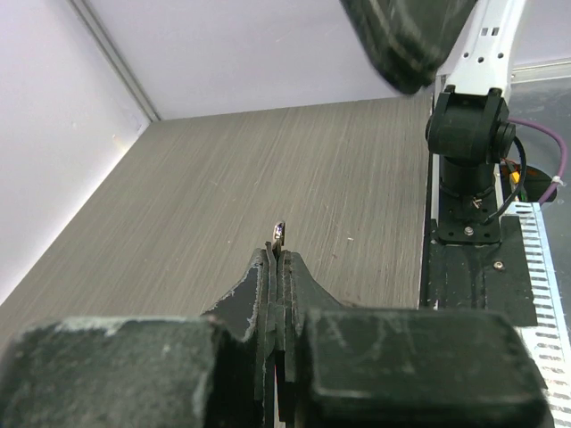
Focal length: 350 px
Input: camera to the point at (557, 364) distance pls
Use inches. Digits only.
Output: 12.7
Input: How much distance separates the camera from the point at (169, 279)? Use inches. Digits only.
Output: 21.4
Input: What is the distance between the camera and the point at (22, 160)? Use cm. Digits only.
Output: 68.4
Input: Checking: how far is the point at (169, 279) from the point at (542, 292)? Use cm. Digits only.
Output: 48.6
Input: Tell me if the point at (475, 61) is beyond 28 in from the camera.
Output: No
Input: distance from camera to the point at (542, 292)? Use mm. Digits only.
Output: 366
